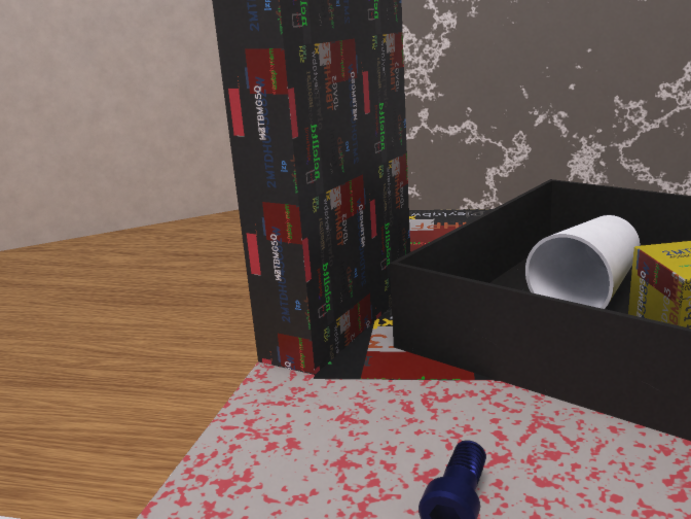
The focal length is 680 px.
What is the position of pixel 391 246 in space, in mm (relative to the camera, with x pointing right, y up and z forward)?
(42, 12, 624)

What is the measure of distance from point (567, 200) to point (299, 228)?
1.227 feet

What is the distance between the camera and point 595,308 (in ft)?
1.43

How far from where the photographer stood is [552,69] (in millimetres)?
1082

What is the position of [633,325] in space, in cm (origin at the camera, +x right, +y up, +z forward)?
(18.2, -4.2, 42.0)

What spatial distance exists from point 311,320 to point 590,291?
268mm

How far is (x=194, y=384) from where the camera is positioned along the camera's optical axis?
5.701ft

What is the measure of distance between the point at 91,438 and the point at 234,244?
50.67 inches

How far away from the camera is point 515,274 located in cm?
68.5

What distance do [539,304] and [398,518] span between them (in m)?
0.17

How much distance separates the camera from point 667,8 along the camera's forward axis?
100.7 cm

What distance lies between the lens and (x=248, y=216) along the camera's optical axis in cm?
51.1

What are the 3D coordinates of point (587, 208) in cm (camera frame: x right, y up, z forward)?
(26.3, 5.5, 72.6)

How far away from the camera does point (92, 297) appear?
2.33 meters

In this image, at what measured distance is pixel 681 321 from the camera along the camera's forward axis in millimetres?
498

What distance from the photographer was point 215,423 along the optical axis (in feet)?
1.58

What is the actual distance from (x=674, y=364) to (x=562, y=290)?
20.4 centimetres
